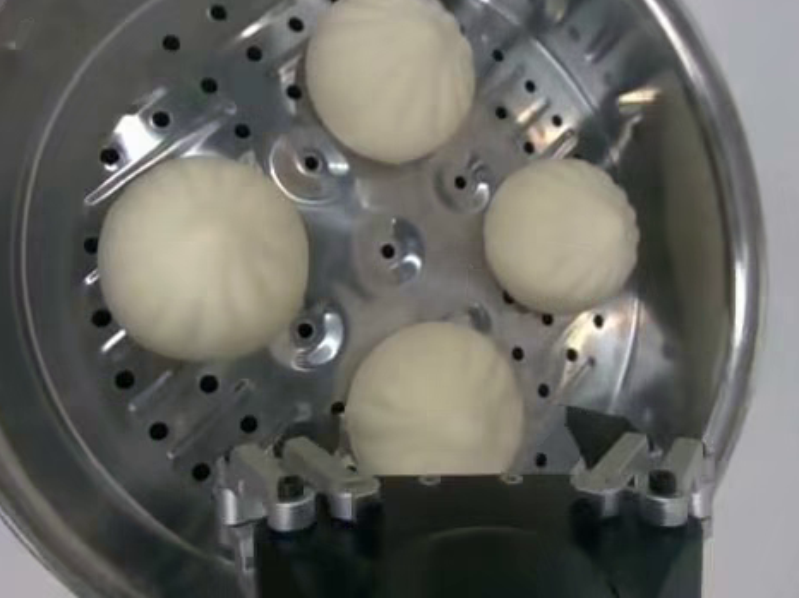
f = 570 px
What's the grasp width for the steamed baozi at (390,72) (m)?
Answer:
0.072 m.
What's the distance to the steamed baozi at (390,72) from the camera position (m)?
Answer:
0.221 m.
